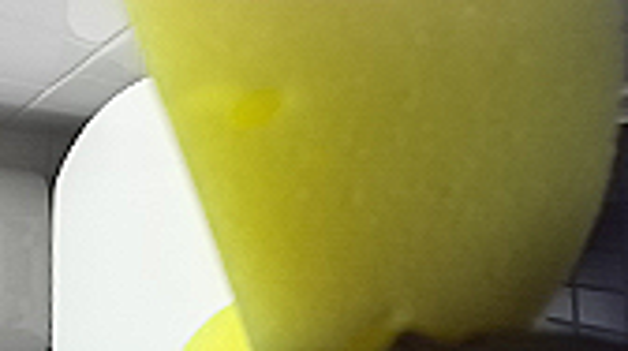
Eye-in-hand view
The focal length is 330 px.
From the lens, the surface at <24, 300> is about 0.468 m away.
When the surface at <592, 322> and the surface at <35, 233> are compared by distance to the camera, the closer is the surface at <592, 322>.
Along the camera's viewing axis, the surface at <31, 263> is 0.480 m out.
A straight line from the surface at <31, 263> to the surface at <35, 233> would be 0.044 m long.
